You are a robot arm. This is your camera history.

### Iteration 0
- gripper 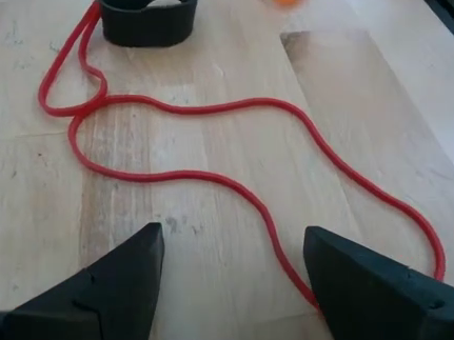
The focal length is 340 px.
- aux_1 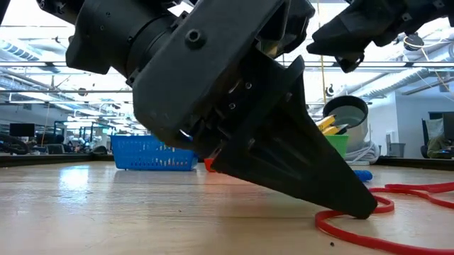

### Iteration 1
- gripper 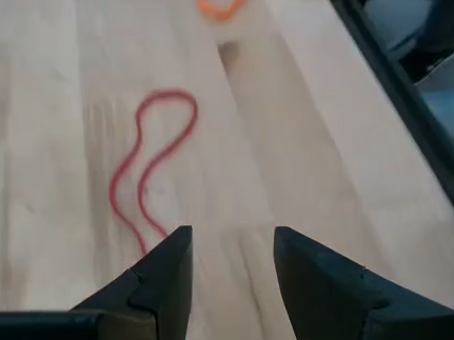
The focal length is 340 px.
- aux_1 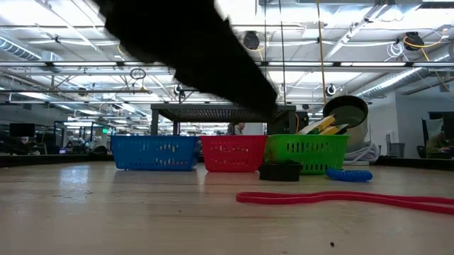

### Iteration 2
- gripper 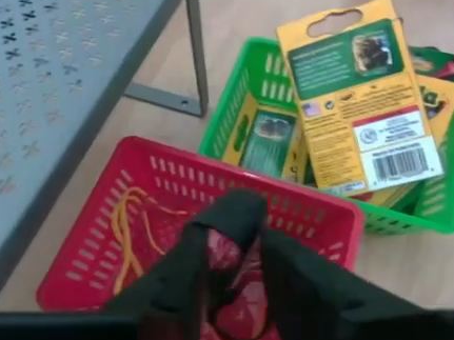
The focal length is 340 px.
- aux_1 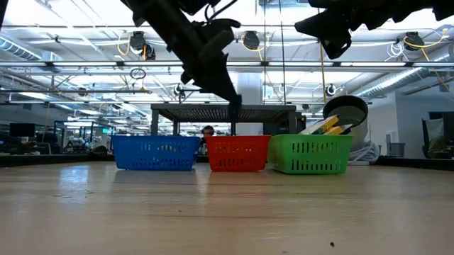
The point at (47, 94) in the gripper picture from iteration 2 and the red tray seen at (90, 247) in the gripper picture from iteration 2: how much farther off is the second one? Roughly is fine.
3 inches
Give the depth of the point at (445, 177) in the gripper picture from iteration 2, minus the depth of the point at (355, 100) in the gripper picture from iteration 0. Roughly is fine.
2 inches
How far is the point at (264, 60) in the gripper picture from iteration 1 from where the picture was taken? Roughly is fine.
9 inches
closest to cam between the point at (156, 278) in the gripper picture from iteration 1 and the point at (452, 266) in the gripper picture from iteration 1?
The point at (156, 278) in the gripper picture from iteration 1
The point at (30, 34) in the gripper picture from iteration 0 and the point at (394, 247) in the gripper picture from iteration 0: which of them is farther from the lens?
The point at (30, 34) in the gripper picture from iteration 0
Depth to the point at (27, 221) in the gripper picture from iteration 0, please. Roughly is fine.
4 inches
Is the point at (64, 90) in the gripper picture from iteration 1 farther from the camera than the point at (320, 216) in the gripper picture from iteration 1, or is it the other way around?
The point at (64, 90) in the gripper picture from iteration 1
